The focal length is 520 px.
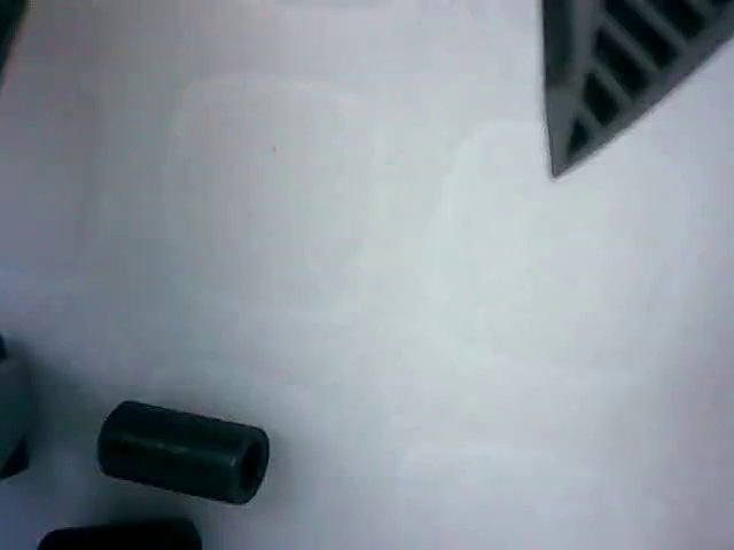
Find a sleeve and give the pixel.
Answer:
[182, 450]

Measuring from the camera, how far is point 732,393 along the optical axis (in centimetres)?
28.3
